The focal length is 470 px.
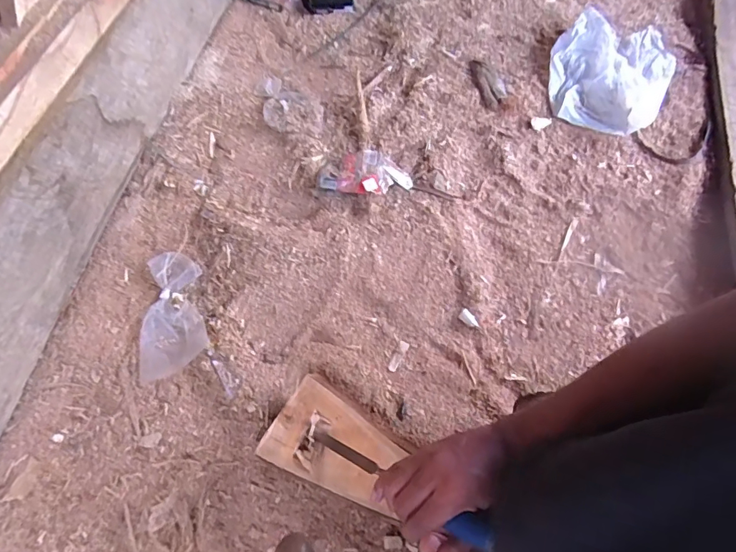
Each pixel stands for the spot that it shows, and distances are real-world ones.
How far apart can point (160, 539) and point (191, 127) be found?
59.1 cm

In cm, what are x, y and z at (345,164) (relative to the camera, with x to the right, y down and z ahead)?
(-3.5, -17.1, 71.9)

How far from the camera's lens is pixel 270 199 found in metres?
0.730

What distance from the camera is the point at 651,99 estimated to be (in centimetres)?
73.8

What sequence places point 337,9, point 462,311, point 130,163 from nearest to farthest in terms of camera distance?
point 462,311 → point 130,163 → point 337,9

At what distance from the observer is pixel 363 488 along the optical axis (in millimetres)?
503

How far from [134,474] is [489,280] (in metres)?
0.500

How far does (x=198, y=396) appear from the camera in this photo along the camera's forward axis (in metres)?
0.585

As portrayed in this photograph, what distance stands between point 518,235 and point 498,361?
0.628 feet

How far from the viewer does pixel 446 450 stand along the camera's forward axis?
0.425 m

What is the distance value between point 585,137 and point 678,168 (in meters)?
0.141

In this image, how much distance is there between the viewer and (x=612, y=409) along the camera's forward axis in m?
0.386

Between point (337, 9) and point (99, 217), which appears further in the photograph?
point (337, 9)

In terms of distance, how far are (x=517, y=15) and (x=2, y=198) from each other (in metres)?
0.887

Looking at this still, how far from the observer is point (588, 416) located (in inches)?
15.49

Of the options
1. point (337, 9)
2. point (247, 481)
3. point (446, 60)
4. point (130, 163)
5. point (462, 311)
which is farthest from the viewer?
point (337, 9)

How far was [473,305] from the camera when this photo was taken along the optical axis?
624 millimetres

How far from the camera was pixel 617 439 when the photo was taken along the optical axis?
37.2 cm

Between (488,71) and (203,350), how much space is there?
64.5cm

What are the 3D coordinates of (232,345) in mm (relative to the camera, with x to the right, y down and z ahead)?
(-176, 91, 612)

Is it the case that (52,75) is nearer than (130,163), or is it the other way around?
(52,75)

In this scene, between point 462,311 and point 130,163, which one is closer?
point 462,311

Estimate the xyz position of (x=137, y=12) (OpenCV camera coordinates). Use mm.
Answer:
(-346, -395, 703)
